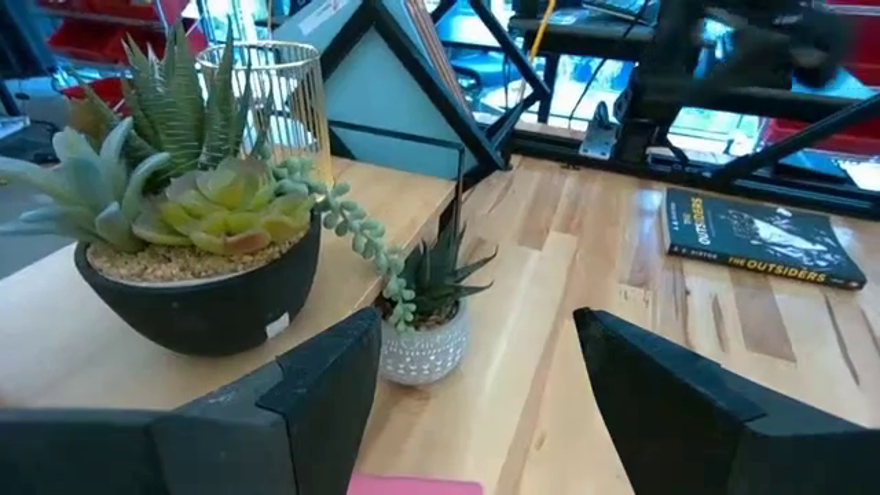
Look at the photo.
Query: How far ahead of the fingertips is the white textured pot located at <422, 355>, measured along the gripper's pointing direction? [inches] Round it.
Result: About 9 inches, forward only.
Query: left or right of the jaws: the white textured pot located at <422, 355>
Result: For the white textured pot located at <422, 355>, it's left.
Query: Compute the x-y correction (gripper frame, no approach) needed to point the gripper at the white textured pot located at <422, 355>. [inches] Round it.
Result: In the gripper's frame, pointing the fingers straight at the white textured pot located at <422, 355> calls for a shift of 1 inch left and 6 inches down.
